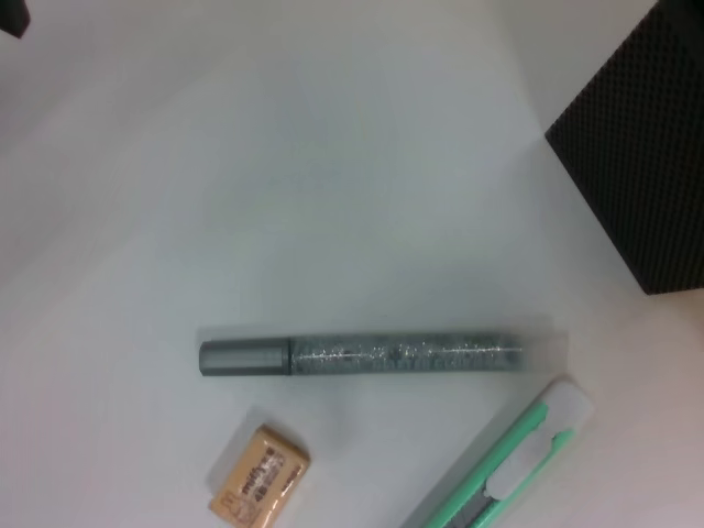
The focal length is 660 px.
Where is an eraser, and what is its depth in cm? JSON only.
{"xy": [262, 490], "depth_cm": 23.2}
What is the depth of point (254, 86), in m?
0.26
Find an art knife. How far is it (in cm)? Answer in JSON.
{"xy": [506, 469], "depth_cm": 23.0}
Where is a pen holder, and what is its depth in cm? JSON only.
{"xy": [642, 154], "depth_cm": 19.5}
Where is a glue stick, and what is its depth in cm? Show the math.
Location: (375, 355)
Edge pixels: (199, 356), (565, 348)
Apparent size = sqrt((565 - 199)**2 + (356 - 348)**2) = 366 px
Real size ~ 13.2 cm
Depth = focal length * real size / apparent size = 660 * 13.2 / 366 = 23.8 cm
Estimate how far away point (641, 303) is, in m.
0.24
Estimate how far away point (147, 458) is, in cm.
24.4
